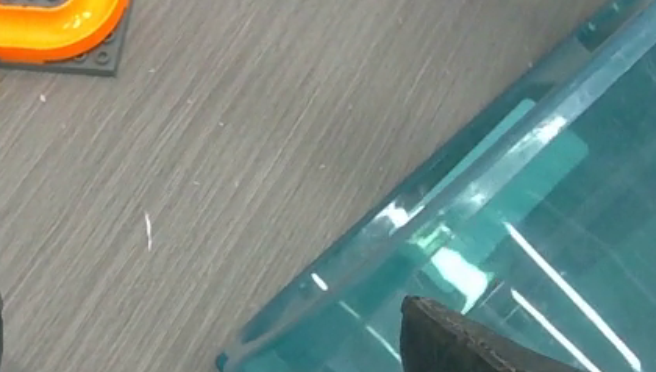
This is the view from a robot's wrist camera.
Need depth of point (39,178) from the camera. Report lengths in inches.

I'd estimate 16.2 in.

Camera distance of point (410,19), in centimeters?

Depth: 46.6 cm.

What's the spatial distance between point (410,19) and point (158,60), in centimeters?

They're about 16.8 cm apart.

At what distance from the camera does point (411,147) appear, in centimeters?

I'd estimate 43.0 cm.

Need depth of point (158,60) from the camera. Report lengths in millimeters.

Somewhere near 448 mm.

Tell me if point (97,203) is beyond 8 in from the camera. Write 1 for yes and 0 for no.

1

